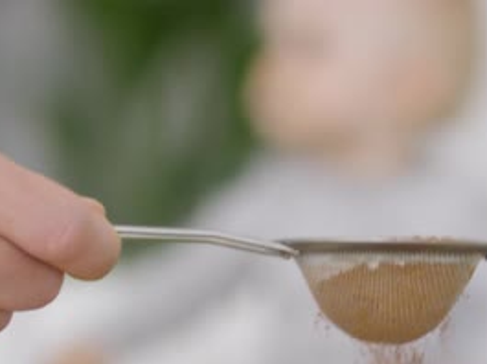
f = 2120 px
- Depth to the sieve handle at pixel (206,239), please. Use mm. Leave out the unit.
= 702
